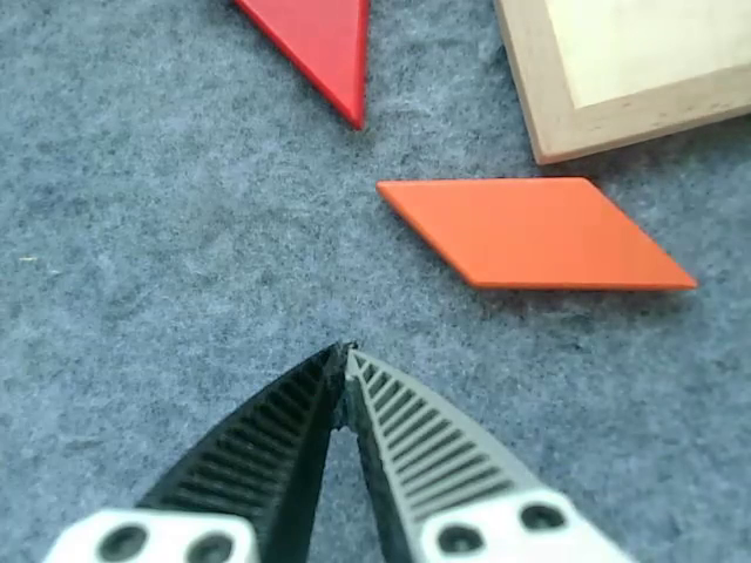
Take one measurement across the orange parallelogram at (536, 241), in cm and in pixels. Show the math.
Actual span ≈ 2.5 cm
Edge pixels: (536, 289), (537, 179)
Span in the image = sqrt((537 - 536)^2 + (289 - 179)^2) = 110 px
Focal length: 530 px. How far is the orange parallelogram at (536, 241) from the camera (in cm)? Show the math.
Depth = focal length * actual span / span in the image = 530 * 2.5 / 110 = 12.0 cm
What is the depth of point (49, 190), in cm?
15.1
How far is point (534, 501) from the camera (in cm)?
7.7
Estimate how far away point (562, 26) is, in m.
0.129
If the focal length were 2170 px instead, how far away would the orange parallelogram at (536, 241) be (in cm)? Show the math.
Depth = focal length * actual span / span in the image = 2170 * 2.5 / 110 = 49.3 cm
